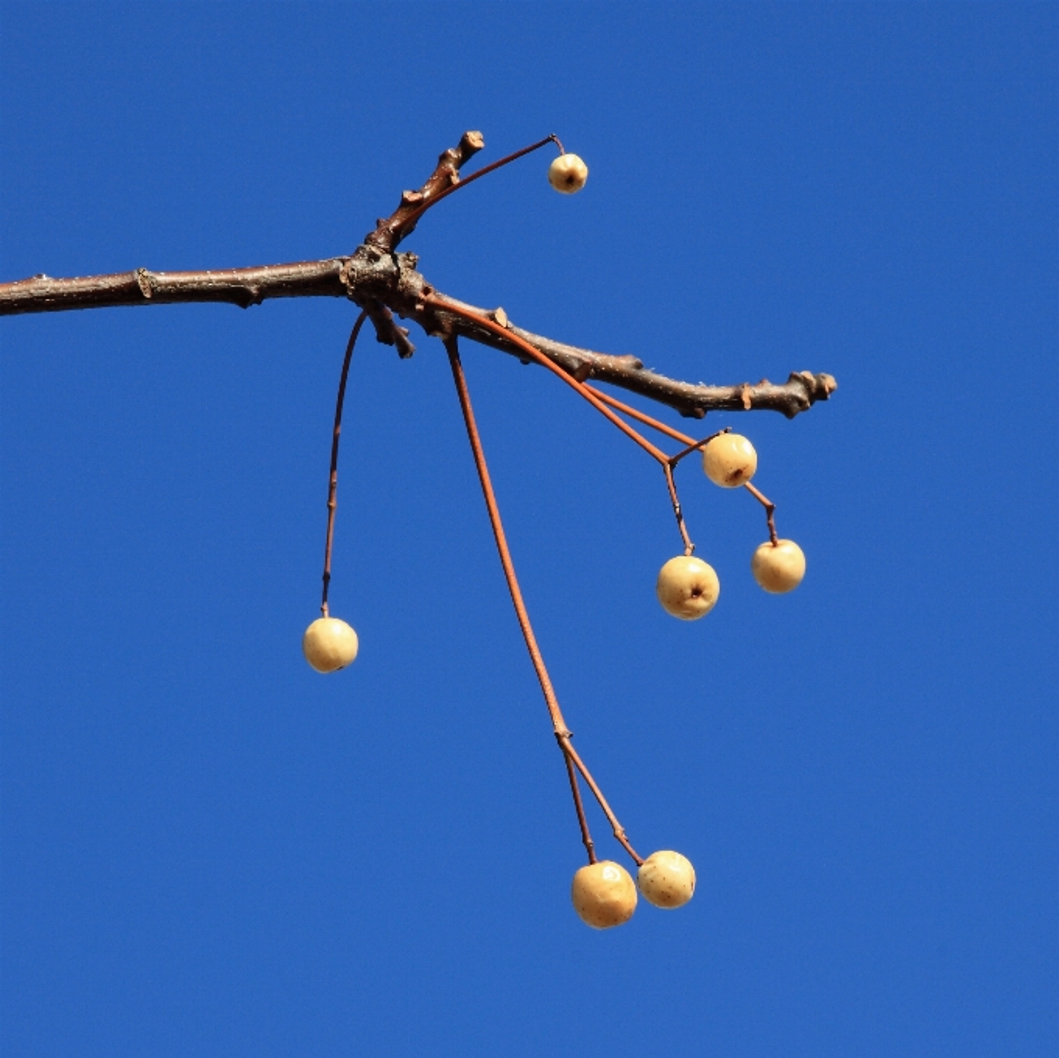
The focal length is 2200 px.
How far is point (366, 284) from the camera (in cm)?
45.6
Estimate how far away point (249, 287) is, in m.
0.444
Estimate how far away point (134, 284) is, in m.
0.436
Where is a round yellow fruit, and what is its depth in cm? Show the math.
Pixel: (603, 895)
Edges: (592, 864), (614, 924)
Size in the image = sqrt((614 - 592)^2 + (924 - 864)^2) = 64 px
Actual size: about 1.3 cm
Depth = focal length * actual size / size in the image = 2200 * 1.3 / 64 = 44.7 cm
